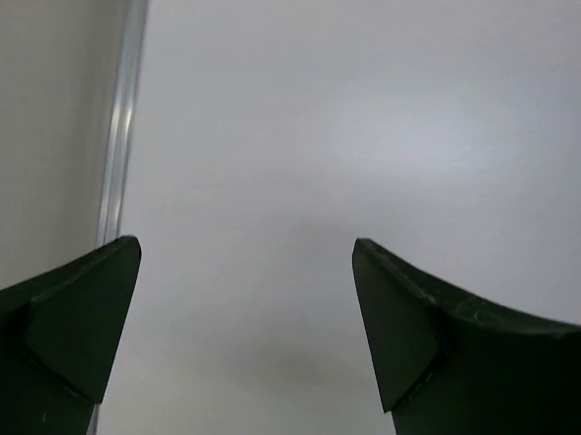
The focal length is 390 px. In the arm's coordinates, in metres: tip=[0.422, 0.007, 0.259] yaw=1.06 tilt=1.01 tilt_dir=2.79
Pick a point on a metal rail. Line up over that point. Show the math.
Metal rail: at (117, 139)
Spot straight below the gripper: (315, 244)
Gap right in the image ≈ -0.241 m
Gap up in the image ≈ 0.127 m
Image right, in the arm's axes = (cos(yaw), sin(yaw)) = (cos(1.06), sin(1.06)) = (0.489, 0.872)
Image up, in the arm's axes = (-sin(yaw), cos(yaw)) = (-0.872, 0.489)
Move = gap right · image right + gap up · image up = -0.241 · (0.489, 0.872) + 0.127 · (-0.872, 0.489) = (-0.229, -0.148) m
Target = tip + move = (0.422, 0.007) + (-0.229, -0.148) = (0.193, -0.141) m
Length of the move = √((-0.229)² + (-0.148)²) = 0.273 m
Lined up before the move (within 0.02 m)? 0.273 ≥ 0.02, so no
